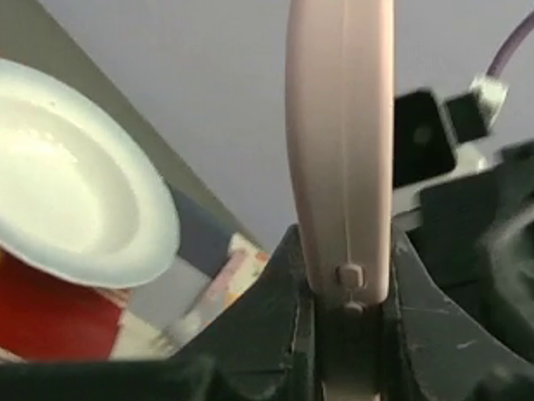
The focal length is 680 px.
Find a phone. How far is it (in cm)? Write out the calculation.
Location: (341, 35)
Edge pixels: (287, 127), (393, 127)
Size in the image = 393 - 287 = 106 px
Physical size: about 1.2 cm
Depth = focal length * physical size / size in the image = 680 * 1.2 / 106 = 7.7 cm
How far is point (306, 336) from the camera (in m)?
0.089
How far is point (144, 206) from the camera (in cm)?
53.6
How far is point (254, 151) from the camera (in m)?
0.770
